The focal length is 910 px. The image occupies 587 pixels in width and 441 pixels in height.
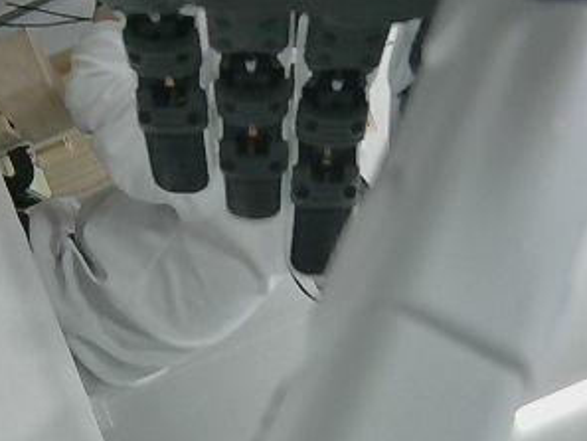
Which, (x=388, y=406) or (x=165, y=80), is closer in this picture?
(x=388, y=406)

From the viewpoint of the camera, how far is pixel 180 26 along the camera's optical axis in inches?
7.13

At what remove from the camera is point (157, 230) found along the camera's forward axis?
4.954ft

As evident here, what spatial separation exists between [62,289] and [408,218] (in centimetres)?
148.8

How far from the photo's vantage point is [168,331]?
1.539 m

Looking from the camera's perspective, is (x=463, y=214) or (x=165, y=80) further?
(x=165, y=80)

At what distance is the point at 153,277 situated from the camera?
1.507 meters

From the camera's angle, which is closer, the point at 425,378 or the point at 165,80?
the point at 425,378

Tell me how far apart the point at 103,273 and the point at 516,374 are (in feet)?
4.835

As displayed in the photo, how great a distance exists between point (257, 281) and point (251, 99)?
1.370 metres

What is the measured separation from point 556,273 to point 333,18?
0.127 feet

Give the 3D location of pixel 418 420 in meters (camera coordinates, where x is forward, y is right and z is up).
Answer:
(0.074, 0.010, -0.016)

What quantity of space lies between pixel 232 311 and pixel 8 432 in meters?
0.680

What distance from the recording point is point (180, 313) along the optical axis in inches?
60.28

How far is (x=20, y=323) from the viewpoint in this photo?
3.692 ft

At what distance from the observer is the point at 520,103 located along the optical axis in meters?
0.077

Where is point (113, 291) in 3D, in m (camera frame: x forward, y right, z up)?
(1.499, -0.299, -0.118)

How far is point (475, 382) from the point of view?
74 mm

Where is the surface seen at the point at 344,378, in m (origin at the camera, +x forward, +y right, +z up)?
(0.076, 0.004, -0.013)

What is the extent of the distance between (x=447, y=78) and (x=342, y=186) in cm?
13.0

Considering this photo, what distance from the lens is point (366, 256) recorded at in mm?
80
